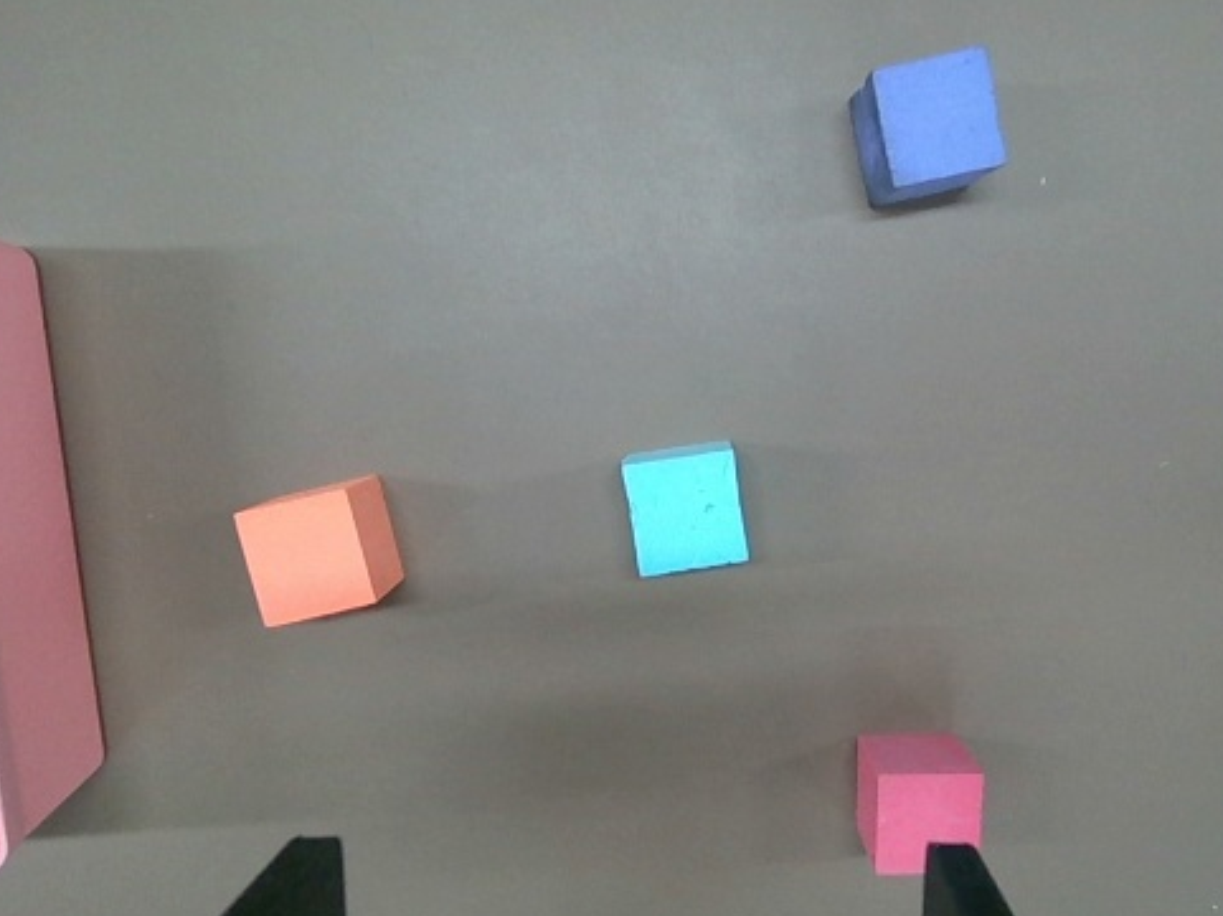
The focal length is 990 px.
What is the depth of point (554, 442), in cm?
56.1
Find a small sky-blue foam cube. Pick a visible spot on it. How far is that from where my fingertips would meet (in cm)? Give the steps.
Where the fingertips would meet: pixel (639, 865), depth ≈ 16.4 cm
Small sky-blue foam cube: pixel (683, 501), depth ≈ 50.5 cm
Forward = object depth − fingertip depth = 50.5 − 16.4 = 34.1 cm
Right of the fingertips ≈ 0.2 cm
Down from the fingertips ≈ -5.8 cm
Distance = √(forward² + right² + down²) = √(34.1² + 0.2² + (-5.8)²) = 34.6 cm
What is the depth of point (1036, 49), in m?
0.542
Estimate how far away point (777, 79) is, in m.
0.539
